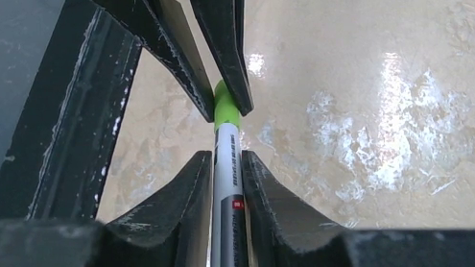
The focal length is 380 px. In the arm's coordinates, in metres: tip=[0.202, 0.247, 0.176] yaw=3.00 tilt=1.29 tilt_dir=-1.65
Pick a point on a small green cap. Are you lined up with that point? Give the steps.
Small green cap: pixel (225, 111)
Going straight down, the gripper lands at: (224, 158)
Gap right in the picture ≈ -0.002 m
Gap up in the picture ≈ 0.025 m
Picture right, in the arm's axes = (cos(yaw), sin(yaw)) = (cos(3.00), sin(3.00)) = (-0.990, 0.141)
Picture up, in the arm's axes = (-sin(yaw), cos(yaw)) = (-0.141, -0.990)
Move = gap right × picture right + gap up × picture up = -0.002 × (-0.990, 0.141) + 0.025 × (-0.141, -0.990) = (-0.002, -0.025) m
Goal = tip + move = (0.202, 0.247) + (-0.002, -0.025) = (0.200, 0.222) m
Length of the move = √((-0.002)² + (-0.025)²) = 0.025 m
Lined up (within 0.02 m)? 0.025 ≥ 0.02, so no
